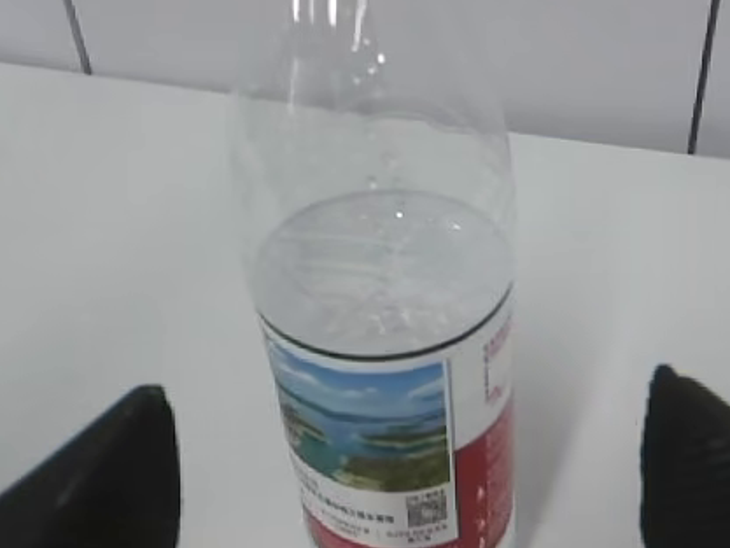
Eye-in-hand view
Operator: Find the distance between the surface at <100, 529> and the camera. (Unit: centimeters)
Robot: 9.6
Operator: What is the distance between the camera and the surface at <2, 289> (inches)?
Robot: 16.5
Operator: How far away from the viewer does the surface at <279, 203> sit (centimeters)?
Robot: 15.8
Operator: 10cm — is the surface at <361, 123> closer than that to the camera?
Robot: no
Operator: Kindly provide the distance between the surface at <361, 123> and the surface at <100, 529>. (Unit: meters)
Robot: 0.078
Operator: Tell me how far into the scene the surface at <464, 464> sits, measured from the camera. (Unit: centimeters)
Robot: 21.2
